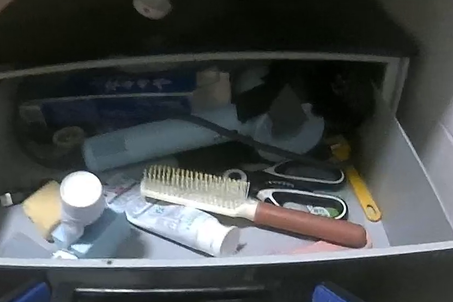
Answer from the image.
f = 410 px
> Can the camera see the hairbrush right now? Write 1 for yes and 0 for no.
1
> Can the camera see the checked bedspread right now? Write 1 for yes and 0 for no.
0
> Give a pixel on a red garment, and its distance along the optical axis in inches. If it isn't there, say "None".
None
